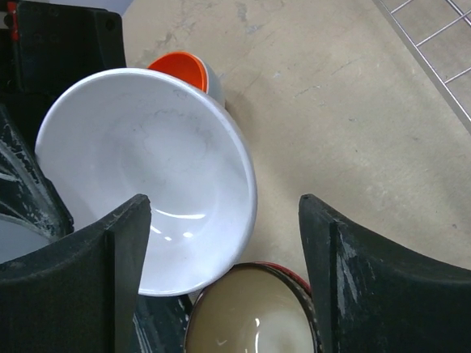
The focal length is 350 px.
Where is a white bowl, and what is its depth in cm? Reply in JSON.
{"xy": [139, 136], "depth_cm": 17.7}
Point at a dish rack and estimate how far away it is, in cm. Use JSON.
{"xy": [451, 6], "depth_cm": 28.6}
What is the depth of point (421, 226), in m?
0.25
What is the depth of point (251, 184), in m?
0.15
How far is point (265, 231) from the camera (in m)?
0.33
